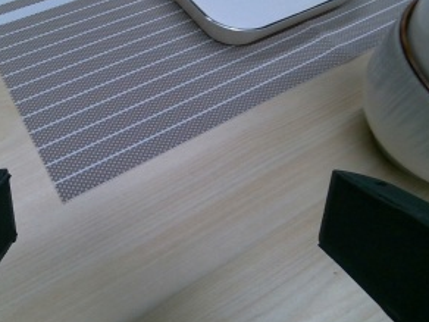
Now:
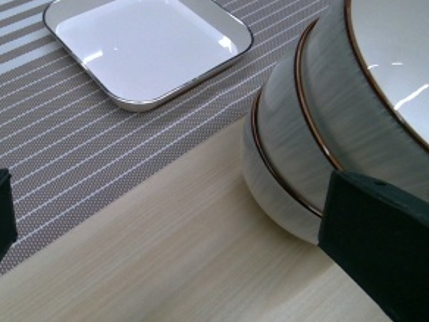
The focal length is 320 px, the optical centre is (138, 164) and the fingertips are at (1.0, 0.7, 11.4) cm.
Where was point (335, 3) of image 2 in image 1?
out of view
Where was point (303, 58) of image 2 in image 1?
out of view
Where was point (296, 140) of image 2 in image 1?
out of view
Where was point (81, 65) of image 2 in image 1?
out of view
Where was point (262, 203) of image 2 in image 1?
[389, 142]
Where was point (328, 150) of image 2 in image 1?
out of view
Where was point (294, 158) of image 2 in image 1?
out of view
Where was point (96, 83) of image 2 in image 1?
[187, 12]
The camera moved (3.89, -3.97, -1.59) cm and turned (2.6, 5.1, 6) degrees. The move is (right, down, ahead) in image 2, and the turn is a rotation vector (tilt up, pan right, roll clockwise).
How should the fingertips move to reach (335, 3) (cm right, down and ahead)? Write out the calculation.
Same point in image 1: out of view, so can't triangulate
Depth ~ 13.3 cm
Right of the camera ~ 8.3 cm
Down from the camera ~ -6.8 cm
Offset = (right, down, depth) - fingertips = (8.3, -6.8, 13.3) - (1.0, 0.7, 11.4) = (7.3, -7.5, 1.9) cm
Between the fingers? no
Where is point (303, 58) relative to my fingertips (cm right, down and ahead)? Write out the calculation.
Same point in image 1: out of view, so can't triangulate
Depth ~ 14.2 cm
Right of the camera = (x - centre x) * depth / focal length = (303 - 138) * 14.2 / 320 = 7.3 cm
Down from the camera = (y - centre y) * depth / focal length = (58 - 164) * 14.2 / 320 = -4.7 cm
Offset = (right, down, depth) - fingertips = (7.3, -4.7, 14.2) - (1.0, 0.7, 11.4) = (6.3, -5.4, 2.8) cm
Between the fingers? no
